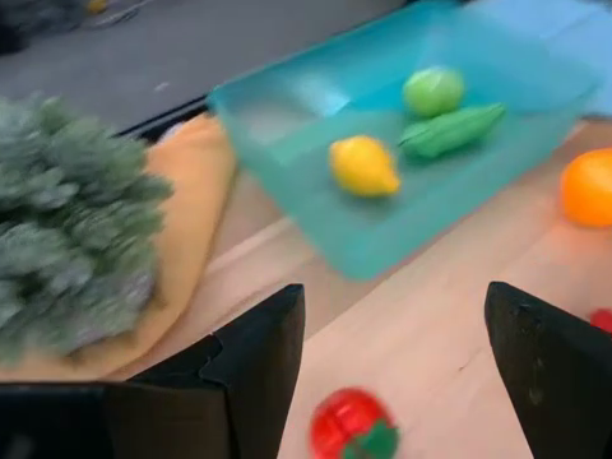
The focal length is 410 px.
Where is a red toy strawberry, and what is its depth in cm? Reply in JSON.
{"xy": [355, 434], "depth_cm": 19.3}
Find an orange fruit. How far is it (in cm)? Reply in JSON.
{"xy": [604, 179], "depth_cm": 28.8}
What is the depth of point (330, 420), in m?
0.204
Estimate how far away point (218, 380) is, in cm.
6.6
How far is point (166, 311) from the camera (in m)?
0.254
